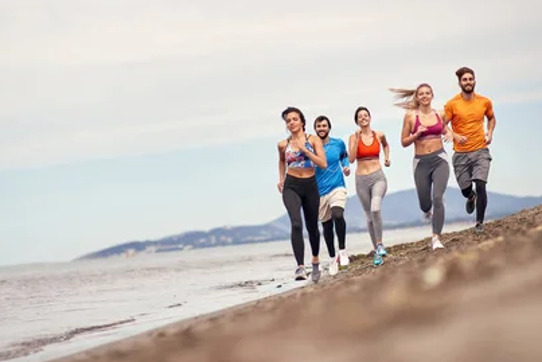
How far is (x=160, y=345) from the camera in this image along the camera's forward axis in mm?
5743

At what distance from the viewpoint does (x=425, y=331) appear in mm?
4071

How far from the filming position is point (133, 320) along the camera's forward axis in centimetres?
1163

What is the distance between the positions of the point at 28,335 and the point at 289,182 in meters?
4.33

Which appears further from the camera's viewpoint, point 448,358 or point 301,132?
point 301,132

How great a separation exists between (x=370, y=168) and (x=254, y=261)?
22.4 metres

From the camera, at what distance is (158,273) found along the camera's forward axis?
32210 mm

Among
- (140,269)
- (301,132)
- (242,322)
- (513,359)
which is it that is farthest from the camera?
(140,269)

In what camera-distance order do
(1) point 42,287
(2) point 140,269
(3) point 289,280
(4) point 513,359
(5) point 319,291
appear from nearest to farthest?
(4) point 513,359
(5) point 319,291
(3) point 289,280
(1) point 42,287
(2) point 140,269

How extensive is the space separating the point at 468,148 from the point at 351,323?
8.95 meters

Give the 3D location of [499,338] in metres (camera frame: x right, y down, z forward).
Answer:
(1.02, 0.70, 3.71)

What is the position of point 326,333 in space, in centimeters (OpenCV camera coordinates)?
(31, 86, 465)

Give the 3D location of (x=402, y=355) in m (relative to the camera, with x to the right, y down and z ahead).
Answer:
(0.60, 0.80, 3.77)

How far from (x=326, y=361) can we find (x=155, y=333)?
4038 mm

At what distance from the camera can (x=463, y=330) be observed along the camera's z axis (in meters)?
3.95

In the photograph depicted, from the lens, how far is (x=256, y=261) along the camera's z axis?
35393 mm

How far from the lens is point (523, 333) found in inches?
147

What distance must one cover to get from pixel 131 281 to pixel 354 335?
75.2 feet

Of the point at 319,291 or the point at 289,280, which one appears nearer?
the point at 319,291

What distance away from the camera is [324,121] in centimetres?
1391

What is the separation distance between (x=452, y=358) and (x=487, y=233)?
9.30 metres

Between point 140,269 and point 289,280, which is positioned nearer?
point 289,280

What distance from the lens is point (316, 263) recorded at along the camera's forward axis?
12875 millimetres
